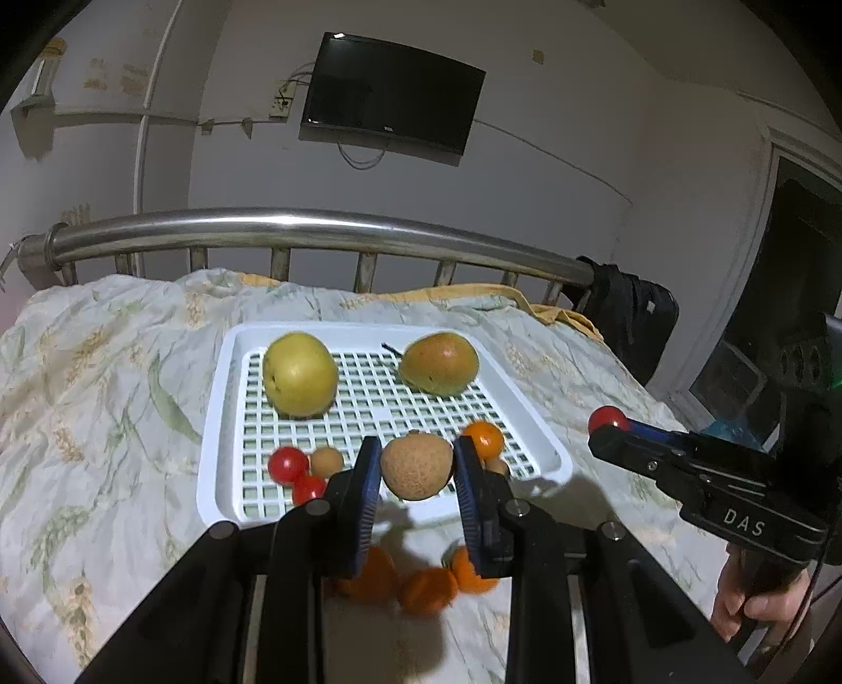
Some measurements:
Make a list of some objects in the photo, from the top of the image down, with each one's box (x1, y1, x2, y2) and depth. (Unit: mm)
1. metal bed rail: [13, 208, 593, 304], 518 mm
2. black backpack: [563, 256, 679, 385], 725 mm
3. white plastic basket tray: [197, 321, 572, 526], 248 mm

